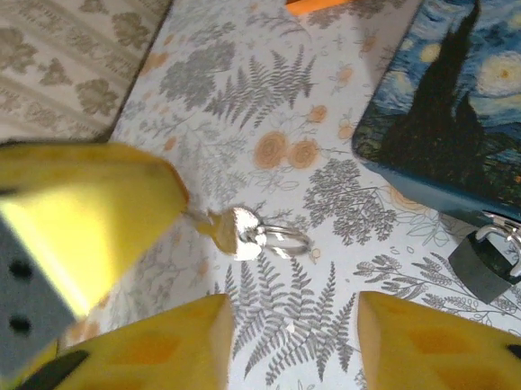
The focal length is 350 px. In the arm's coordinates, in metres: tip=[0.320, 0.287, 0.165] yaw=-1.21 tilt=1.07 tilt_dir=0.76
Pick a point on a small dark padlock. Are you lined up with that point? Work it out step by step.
Small dark padlock: pixel (486, 261)
Spot straight below the gripper: (444, 337)
Offset right in the image ≈ 0.035 m
Offset up in the image ≈ 0.033 m
Image right, in the arm's axes = (cos(yaw), sin(yaw)) = (cos(-1.21), sin(-1.21)) = (0.353, -0.936)
Image up, in the arm's axes = (-sin(yaw), cos(yaw)) = (0.936, 0.353)
Move = offset right * image right + offset up * image up = 0.035 * (0.353, -0.936) + 0.033 * (0.936, 0.353) = (0.043, -0.021) m
Goal = tip + move = (0.320, 0.287) + (0.043, -0.021) = (0.363, 0.266) m
Length of the move = sqrt(0.043^2 + (-0.021)^2) = 0.048 m
Lined up (within 0.02 m)? 0.048 >= 0.02, so no
